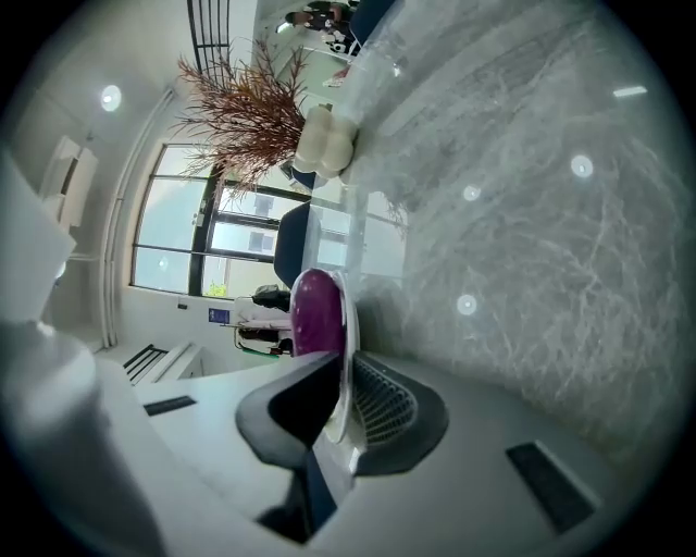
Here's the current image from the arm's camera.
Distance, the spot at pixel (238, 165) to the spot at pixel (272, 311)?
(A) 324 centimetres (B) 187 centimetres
A
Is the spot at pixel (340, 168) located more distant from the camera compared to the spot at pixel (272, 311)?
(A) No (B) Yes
A
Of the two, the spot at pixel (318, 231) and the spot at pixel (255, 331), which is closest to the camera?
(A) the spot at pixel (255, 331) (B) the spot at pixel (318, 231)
B
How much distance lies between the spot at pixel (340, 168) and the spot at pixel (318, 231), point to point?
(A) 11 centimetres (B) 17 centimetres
B
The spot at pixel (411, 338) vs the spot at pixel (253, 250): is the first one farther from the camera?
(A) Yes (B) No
B
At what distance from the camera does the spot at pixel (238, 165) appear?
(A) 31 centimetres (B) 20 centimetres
B
